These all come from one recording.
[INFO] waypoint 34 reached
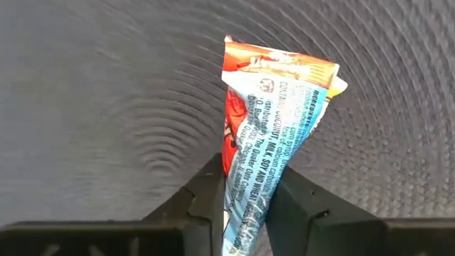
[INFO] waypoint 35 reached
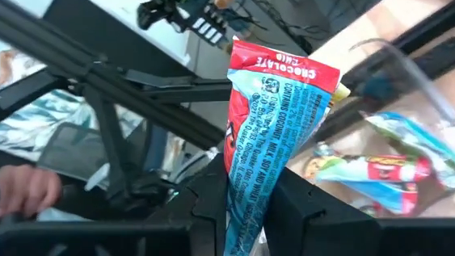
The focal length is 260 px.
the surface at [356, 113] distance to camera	34.0 cm
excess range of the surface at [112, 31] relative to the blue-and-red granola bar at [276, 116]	269.4 cm
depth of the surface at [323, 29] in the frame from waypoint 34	11.8 cm
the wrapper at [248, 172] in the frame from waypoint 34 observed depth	8.4 cm
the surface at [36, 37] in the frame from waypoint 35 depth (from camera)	26.4 cm
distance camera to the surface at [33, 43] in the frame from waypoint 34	14.6 cm
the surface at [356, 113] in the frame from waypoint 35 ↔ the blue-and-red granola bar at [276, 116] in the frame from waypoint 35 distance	30.2 cm
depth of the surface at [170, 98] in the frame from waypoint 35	32.2 cm
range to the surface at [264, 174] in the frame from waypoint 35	8.2 cm
